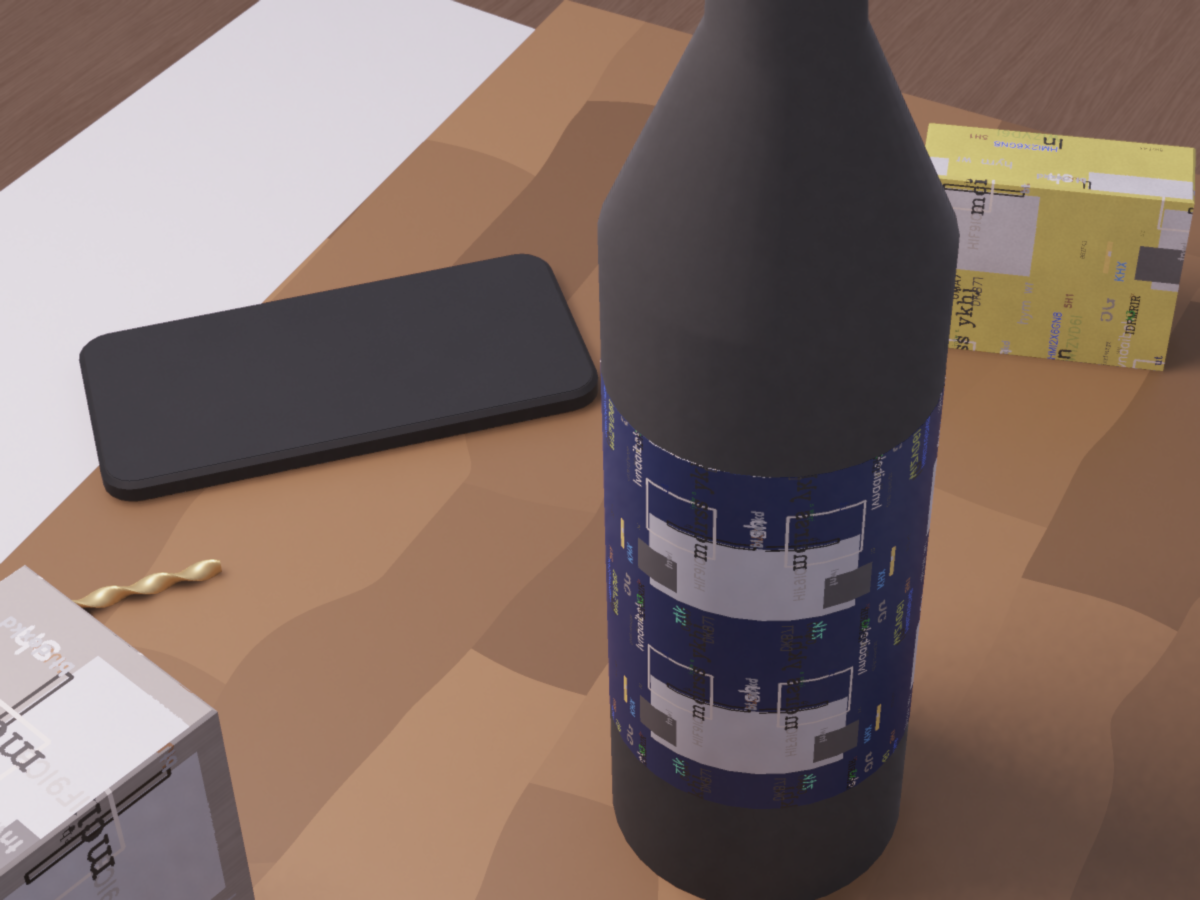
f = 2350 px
Input: Farther one, the box at (1065, 243) or point (46, 645)?
Output: I think the box at (1065, 243).
Input: How far off is point (299, 449) from whoever took this picture?
Output: The camera is 71.0 centimetres from point (299, 449).
Input: What depth does the camera see the phone at (332, 376) at?
Output: The depth is 73.4 centimetres.
Input: Tell me: point (351, 345) or point (88, 738), which is nearer the camera?
Output: Pretty sure it's point (88, 738).
Input: how about point (945, 544), is it farther than 100 centimetres from the camera
Reply YES or NO.
Output: NO
Input: Compare the depth of point (694, 673) and point (385, 130); which is closer to the camera?
Output: Point (694, 673) is nearer the lens.
Input: How far is the box at (1065, 243) located from the phone at (332, 376)?
Output: Somewhere around 22.9 centimetres.
